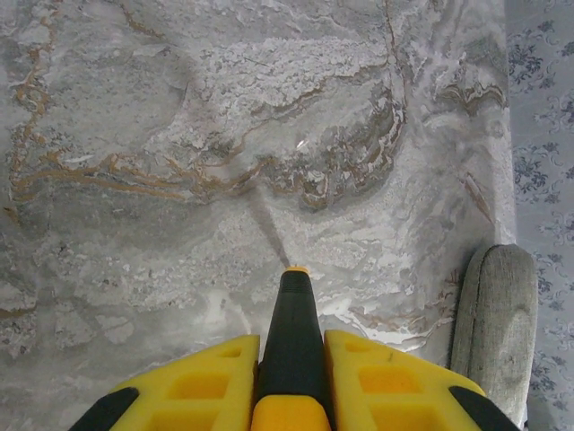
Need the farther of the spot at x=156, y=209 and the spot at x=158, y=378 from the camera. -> The spot at x=156, y=209.
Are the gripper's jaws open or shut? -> They look closed
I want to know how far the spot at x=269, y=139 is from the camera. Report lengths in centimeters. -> Around 19 cm.
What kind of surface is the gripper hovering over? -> It is a grey, marble-patterned surface with brown and rust-coloured veins.
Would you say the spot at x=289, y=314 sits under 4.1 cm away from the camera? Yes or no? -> No.
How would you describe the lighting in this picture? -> Dim and fairly soft
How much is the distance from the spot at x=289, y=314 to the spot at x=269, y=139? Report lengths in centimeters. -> Around 12 cm.
